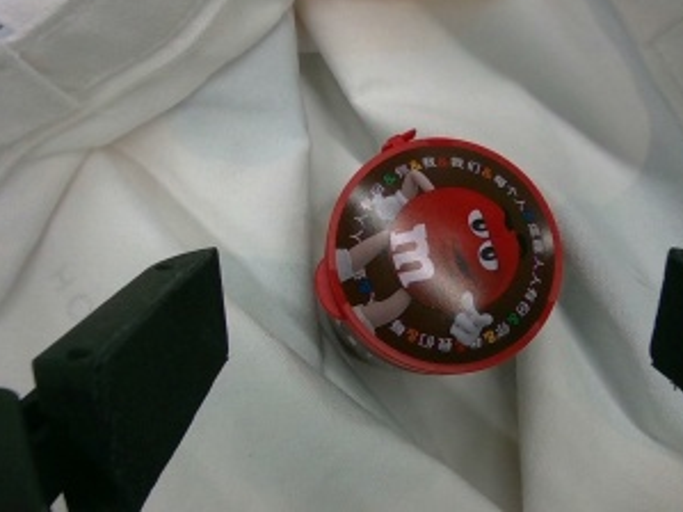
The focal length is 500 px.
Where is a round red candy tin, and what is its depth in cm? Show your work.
Pixel: (439, 270)
Opposite edges: (331, 227), (558, 287)
Size in the image = √((558 - 331)² + (287 - 227)²) = 235 px
Real size ≈ 6.2 cm
Distance = focal length · real size / size in the image = 500 · 6.2 / 235 = 13.2 cm
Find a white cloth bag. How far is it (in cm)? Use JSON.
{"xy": [142, 131], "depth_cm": 17.6}
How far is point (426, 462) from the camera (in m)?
0.144
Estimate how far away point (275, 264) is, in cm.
16.4
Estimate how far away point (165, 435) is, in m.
0.073
